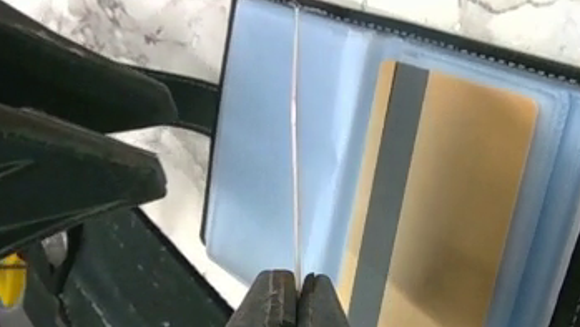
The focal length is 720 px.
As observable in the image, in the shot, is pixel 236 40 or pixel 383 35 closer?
pixel 383 35

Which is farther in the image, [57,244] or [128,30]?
[57,244]

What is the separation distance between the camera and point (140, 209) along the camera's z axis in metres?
0.34

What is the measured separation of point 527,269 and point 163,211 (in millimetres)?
188

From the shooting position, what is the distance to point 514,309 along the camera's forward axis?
0.581 feet

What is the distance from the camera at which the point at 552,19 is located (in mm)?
178

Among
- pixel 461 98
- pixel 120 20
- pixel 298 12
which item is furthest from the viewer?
pixel 120 20

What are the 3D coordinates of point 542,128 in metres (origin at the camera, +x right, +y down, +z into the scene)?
(0.060, -0.008, 0.168)

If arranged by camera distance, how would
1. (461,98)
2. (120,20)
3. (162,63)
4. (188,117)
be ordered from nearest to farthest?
(461,98), (188,117), (162,63), (120,20)

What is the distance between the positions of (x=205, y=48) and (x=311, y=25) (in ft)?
0.23

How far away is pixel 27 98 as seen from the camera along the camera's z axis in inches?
9.00

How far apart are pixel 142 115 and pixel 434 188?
0.321 ft

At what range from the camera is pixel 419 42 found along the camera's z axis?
0.667ft

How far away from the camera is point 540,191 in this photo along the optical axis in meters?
0.17

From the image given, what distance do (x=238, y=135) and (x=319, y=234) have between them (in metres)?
0.06

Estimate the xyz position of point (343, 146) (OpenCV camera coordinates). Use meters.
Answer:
(0.017, -0.005, 0.221)

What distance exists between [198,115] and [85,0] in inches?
4.72

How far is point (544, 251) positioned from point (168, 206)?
188 millimetres

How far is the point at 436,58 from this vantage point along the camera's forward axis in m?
0.19

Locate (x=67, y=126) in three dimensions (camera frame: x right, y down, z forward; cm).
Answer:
(-6.0, -1.0, 20.0)

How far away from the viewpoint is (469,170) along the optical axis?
185mm

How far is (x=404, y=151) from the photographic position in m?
0.20
